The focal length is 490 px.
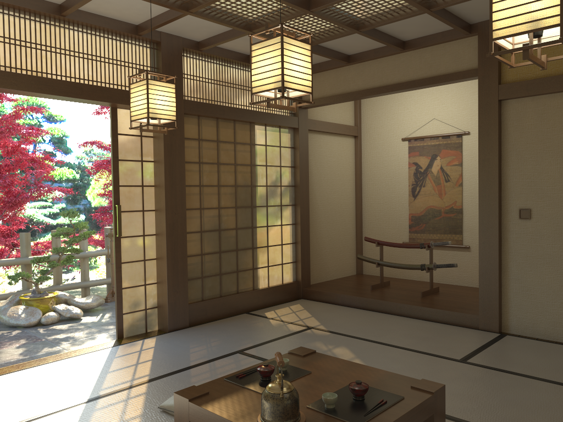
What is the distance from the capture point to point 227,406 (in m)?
2.35

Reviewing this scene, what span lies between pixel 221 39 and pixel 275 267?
2798mm

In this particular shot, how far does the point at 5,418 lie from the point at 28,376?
74 centimetres

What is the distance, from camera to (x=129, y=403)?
3218mm

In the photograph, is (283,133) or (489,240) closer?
(489,240)

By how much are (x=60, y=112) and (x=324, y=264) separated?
6875 millimetres

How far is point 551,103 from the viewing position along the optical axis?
436 cm

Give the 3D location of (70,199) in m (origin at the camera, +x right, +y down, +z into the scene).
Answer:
(-4.50, -0.24, 10.41)

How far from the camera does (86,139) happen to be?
10563 millimetres

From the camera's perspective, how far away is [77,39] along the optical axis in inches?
169

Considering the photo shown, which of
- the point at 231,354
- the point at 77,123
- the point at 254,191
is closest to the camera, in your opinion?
the point at 231,354

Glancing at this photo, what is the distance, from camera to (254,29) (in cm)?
456

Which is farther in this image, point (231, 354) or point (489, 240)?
point (489, 240)

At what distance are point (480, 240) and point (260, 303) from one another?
2612 millimetres

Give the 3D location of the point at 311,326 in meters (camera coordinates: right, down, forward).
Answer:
(0.31, 1.19, 5.00)

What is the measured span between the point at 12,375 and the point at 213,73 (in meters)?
3.49

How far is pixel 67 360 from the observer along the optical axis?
4080 millimetres

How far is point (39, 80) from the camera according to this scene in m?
3.99

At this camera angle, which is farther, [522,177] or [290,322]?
[290,322]

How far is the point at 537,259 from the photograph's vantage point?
14.7ft

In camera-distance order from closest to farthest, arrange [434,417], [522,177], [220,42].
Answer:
[434,417], [522,177], [220,42]

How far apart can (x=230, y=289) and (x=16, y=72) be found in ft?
10.0

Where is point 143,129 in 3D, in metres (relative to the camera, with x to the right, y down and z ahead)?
(-0.90, -0.53, 3.17)
